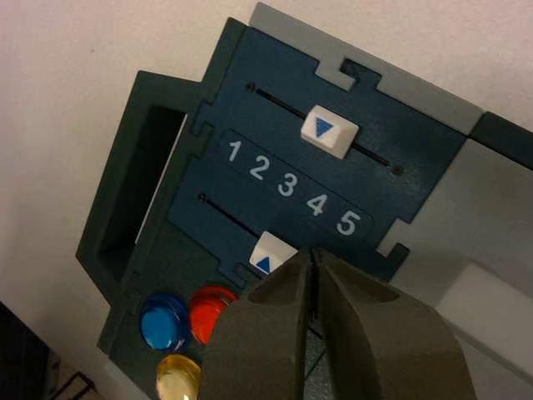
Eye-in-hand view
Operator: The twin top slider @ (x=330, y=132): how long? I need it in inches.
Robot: 0.8 in
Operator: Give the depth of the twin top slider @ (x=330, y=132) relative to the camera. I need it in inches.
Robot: 4.9 in
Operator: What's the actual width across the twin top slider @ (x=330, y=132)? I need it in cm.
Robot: 1.4 cm
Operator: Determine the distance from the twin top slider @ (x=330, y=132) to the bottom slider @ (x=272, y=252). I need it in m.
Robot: 0.058 m
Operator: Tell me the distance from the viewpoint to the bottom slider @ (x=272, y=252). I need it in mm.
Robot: 152 mm
